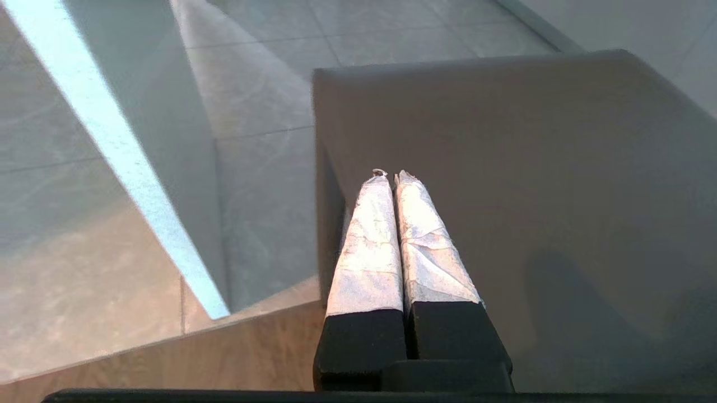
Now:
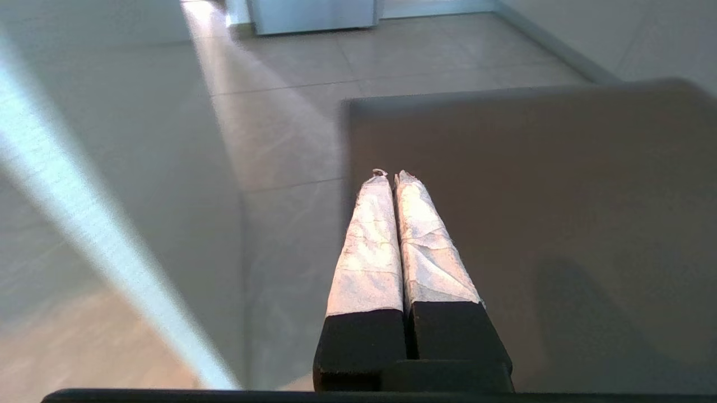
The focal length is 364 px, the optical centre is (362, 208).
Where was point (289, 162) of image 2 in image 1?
[260, 112]
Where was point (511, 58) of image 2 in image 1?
[472, 17]
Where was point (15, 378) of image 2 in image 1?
[11, 301]
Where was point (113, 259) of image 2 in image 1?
[118, 151]
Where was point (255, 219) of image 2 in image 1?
[229, 163]
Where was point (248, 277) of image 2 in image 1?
[225, 213]
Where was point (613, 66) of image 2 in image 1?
[562, 25]
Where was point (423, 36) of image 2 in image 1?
out of view
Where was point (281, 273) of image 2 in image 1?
[256, 209]
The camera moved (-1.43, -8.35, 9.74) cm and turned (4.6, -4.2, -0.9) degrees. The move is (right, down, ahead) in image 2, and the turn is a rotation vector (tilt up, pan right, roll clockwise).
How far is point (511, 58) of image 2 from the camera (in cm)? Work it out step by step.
In image 1: (472, 17)
Lens distortion: small
With the camera's turn undone = (472, 17) rotated by (-4.6, 4.2, 0.9) degrees = (500, 51)
Disparity in x = 500 − 511 = -11 px
Pixels from centre = 500 − 362 = 138 px
Depth = (focal length × move right − pixels from centre × move ahead) ÷ disparity = (364 × (-1.43) − 138 × 9.74) ÷ (-11) = (-520.52 − 1344.12) ÷ (-11) = -1864.64 ÷ (-11) = 169.5 cm
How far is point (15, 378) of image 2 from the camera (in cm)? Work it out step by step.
In image 1: (11, 301)
Lens distortion: too large to triangulate
Estimated depth ≈ 71.1 cm
